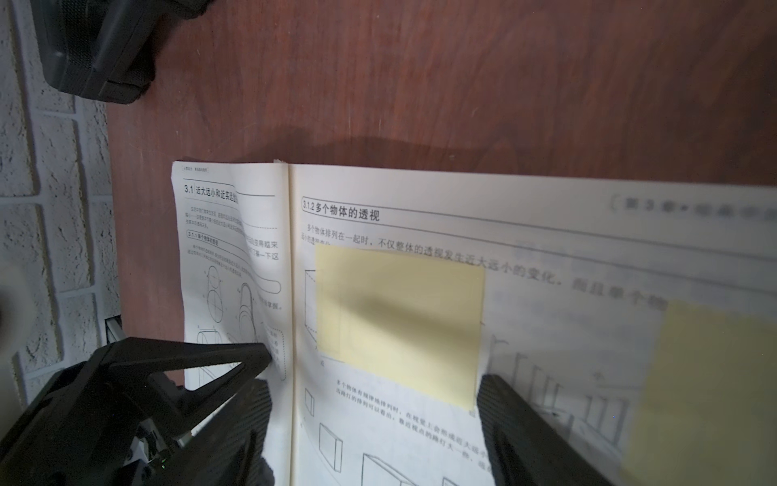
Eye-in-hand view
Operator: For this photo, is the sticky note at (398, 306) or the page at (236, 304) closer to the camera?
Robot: the sticky note
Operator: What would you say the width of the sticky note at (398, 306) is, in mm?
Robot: about 55 mm
